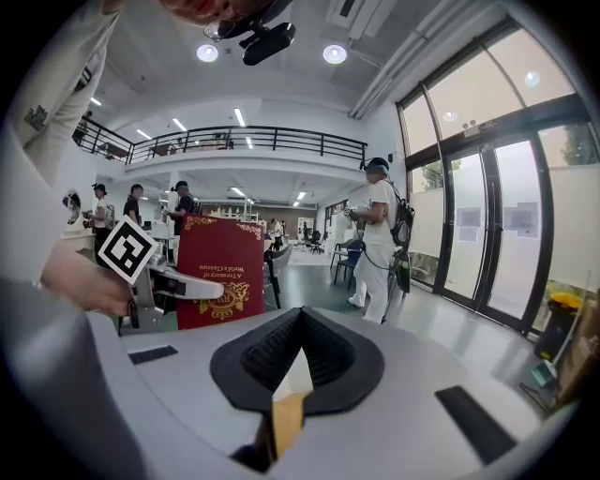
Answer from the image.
Q1. In this image, which is closer: point (x=204, y=272) or point (x=343, y=189)?
A1. Point (x=204, y=272).

Q2. Is point (x=307, y=282) less than 100 cm from the camera? Answer yes or no.
A2. No.

Q3. Which one is deeper in the image, point (x=347, y=311) or point (x=194, y=268)?
A3. Point (x=347, y=311).

Q4. What's the distance to point (x=341, y=285) from the camera position?
A4. 247 cm.

Q5. How far is point (x=425, y=217) from where the picture was taken?
A5. 227 cm.

